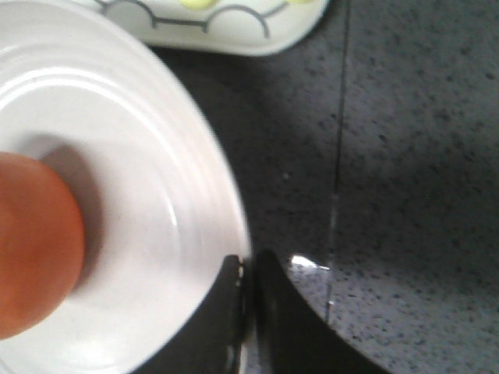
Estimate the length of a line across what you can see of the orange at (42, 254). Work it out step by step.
Physical size ≈ 6.4 cm
Endpoints: (42, 164), (42, 319)
Size in the image = 319 - 164 = 155 px
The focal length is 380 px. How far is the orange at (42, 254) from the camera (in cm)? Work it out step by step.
Depth = focal length · physical size / size in the image = 380 · 6.4 / 155 = 15.7 cm
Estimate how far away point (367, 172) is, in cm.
17.7
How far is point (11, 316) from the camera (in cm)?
13.4
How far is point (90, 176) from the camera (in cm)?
17.2
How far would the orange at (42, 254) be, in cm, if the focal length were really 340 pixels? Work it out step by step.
Depth = focal length · physical size / size in the image = 340 · 6.4 / 155 = 14.0 cm
